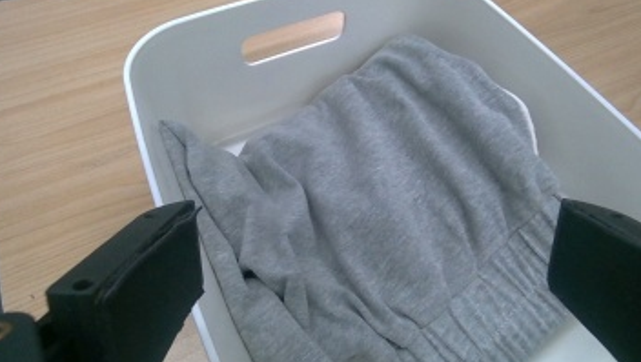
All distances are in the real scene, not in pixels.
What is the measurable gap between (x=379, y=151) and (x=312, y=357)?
0.390 ft

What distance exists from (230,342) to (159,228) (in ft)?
0.274

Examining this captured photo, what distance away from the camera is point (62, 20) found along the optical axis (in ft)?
1.150

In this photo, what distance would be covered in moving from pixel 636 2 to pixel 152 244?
1.671ft

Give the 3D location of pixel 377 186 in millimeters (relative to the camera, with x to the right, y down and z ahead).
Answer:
(31, 3, 210)

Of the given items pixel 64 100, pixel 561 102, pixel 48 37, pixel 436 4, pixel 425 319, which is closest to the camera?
pixel 425 319

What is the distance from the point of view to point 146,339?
0.069m

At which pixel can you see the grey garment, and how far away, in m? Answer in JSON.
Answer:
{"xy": [401, 222], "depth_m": 0.198}

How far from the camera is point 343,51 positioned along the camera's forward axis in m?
0.273

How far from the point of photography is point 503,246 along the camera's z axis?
7.47 inches

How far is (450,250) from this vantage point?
0.634ft

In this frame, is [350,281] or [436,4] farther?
[436,4]

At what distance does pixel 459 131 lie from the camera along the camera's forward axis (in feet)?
0.716

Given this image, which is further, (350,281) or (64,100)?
(64,100)

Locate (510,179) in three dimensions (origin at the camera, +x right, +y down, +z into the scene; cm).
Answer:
(9.6, -0.1, 19.5)

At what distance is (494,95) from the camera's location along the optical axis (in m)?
0.219

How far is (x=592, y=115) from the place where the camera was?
19.1 centimetres

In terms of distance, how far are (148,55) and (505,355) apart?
22.2cm
